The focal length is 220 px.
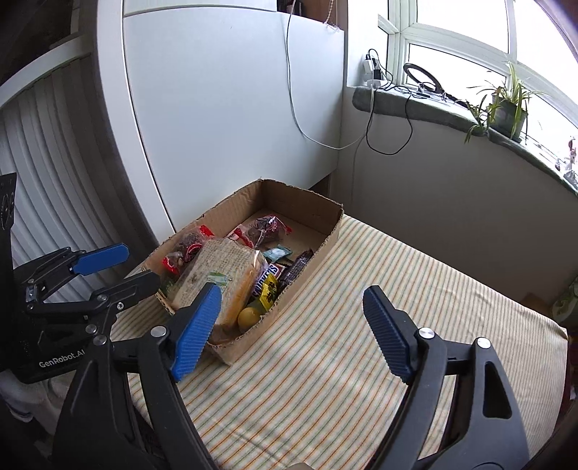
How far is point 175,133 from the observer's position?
0.29 meters

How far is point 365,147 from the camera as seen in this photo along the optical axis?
2.191 ft

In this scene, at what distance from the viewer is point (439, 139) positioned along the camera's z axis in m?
0.49

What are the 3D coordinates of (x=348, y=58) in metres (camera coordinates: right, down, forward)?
(0.183, -0.534, 0.534)

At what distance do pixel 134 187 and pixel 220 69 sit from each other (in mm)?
237

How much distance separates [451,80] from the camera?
79.4 centimetres

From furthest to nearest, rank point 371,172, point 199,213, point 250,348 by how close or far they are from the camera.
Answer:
point 371,172 → point 199,213 → point 250,348

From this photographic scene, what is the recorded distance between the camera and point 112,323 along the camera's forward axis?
0.09 metres

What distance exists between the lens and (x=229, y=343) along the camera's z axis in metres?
0.17

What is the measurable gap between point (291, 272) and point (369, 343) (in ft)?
0.42

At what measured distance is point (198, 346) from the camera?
0.256 ft

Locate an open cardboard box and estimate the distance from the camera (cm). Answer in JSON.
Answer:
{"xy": [300, 203], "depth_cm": 36.5}

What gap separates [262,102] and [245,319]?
0.40 meters

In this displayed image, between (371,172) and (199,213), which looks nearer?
(199,213)

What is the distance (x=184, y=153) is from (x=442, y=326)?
0.47m

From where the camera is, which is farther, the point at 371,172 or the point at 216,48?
the point at 371,172

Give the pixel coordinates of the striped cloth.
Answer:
(361,325)

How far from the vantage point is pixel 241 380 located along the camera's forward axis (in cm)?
19.5

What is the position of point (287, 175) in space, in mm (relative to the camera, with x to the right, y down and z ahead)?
(-7, -141, 586)
